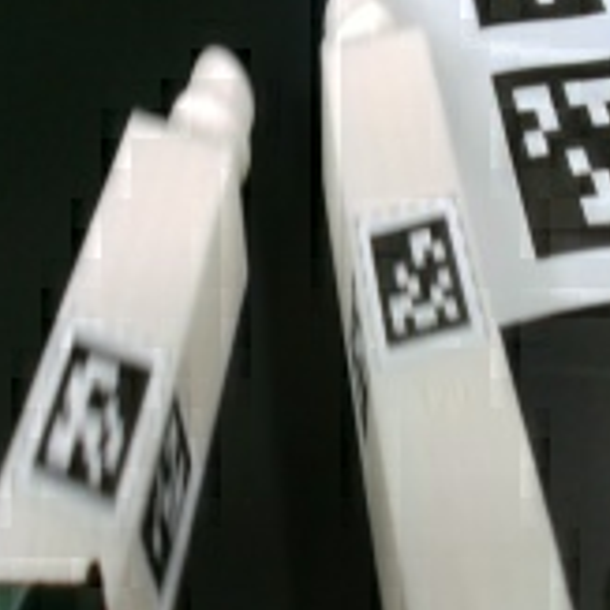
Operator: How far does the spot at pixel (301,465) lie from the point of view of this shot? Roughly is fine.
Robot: Roughly 16 centimetres.
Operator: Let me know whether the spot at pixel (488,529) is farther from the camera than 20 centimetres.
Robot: No.
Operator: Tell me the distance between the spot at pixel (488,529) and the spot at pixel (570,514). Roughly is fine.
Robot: Roughly 5 centimetres.
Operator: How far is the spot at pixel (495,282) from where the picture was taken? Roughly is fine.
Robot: Roughly 18 centimetres.
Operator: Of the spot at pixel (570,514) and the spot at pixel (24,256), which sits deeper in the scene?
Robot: The spot at pixel (24,256).
